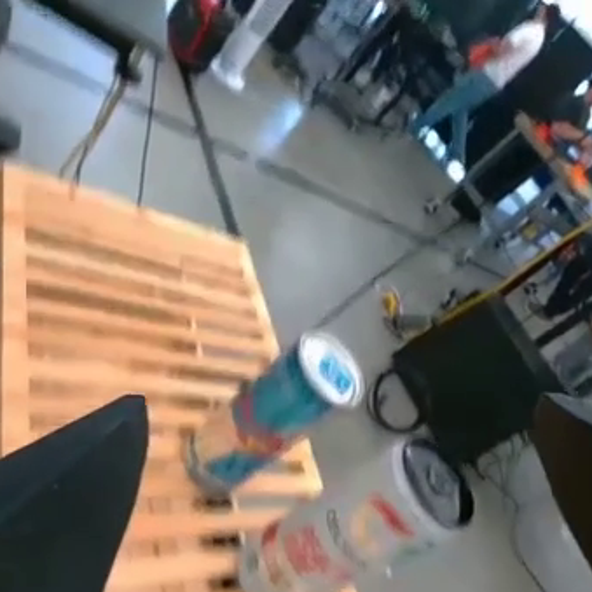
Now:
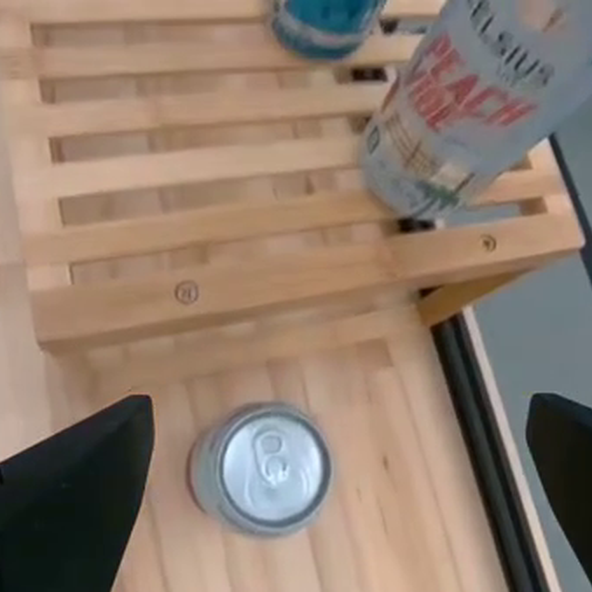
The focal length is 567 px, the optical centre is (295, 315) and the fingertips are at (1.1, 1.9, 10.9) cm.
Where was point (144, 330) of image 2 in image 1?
out of view
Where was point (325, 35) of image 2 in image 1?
[222, 482]
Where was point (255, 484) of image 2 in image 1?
out of view
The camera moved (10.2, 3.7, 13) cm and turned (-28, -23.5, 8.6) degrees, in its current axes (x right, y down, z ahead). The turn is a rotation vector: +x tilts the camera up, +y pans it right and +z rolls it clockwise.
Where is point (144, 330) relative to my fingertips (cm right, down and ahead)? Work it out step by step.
Same point in image 1: out of view, so can't triangulate
Estimated depth ≈ 22.2 cm
Right of the camera = (x - centre x) × depth / focal length = (144 - 295) × 22.2 / 567 = -5.9 cm
Down from the camera = (y - centre y) × depth / focal length = (330 - 315) × 22.2 / 567 = 0.6 cm
Offset = (right, down, depth) - fingertips = (-5.9, 0.6, 22.2) - (1.1, 1.9, 10.9) = (-7.0, -1.3, 11.3) cm
If I closed now, would that point be between the fingertips? no
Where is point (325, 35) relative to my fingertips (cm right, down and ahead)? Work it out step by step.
Same point in image 1: (222, 482)
Lens distortion: small
Without the rotation = (222, 482) rotated by (28, 23.5, -8.6) degrees = (467, 187)
Parallax in y = 187 - 35 = 152 px
Pixels from centre = 187 - 315 = -128 px
Depth = (focal length × move down - pixels from centre × move ahead) / parallax = (567 × 3.7 - (-128) × 13) / 152 = (2097.9 - (-1664)) / 152 = 3761.9 / 152 = 24.7 cm
Right of the camera = (x - centre x) × depth / focal length = (325 - 295) × 24.7 / 567 = 1.3 cm
Down from the camera = (y - centre y) × depth / focal length = (35 - 315) × 24.7 / 567 = -12.2 cm
Offset = (right, down, depth) - fingertips = (1.3, -12.2, 24.7) - (1.1, 1.9, 10.9) = (0.2, -14.1, 13.8) cm
If I closed now, would that point be between the fingertips? no
